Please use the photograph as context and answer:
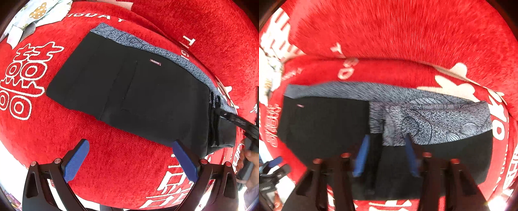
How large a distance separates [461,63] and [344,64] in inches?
10.46

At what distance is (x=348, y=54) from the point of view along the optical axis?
0.190 m

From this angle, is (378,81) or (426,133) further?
(378,81)

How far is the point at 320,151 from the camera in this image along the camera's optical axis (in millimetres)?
146

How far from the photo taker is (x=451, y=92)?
0.187m

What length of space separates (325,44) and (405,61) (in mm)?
194

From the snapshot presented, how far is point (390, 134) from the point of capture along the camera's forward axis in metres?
0.133

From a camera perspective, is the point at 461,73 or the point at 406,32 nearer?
the point at 406,32

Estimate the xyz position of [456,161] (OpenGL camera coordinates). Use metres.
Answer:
(0.063, -0.047, -0.064)

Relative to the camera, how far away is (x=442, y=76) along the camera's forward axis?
7.75 inches

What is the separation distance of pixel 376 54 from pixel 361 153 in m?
0.179

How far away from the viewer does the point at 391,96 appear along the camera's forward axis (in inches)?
6.07

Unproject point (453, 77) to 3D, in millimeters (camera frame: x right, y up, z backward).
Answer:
(164, 77, -197)

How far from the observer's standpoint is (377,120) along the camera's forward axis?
14.6 cm

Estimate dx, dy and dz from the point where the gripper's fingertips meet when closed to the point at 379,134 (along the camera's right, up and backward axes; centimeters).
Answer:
(-1.2, 0.1, -1.3)

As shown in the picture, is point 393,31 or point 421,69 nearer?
point 393,31

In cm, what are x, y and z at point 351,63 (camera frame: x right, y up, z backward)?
(-8.7, 11.0, -21.4)

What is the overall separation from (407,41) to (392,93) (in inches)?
3.67

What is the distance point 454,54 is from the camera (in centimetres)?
12.5

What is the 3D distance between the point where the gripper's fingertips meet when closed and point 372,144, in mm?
29

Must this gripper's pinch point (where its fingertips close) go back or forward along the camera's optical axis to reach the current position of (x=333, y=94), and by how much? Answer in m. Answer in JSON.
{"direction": "forward", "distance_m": 0.030}

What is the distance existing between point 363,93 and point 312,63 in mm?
246

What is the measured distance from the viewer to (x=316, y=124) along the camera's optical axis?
0.516ft

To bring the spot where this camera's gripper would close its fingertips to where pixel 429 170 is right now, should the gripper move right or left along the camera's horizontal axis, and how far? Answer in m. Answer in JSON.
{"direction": "right", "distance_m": 0.031}

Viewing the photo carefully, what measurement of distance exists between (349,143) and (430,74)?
214 mm
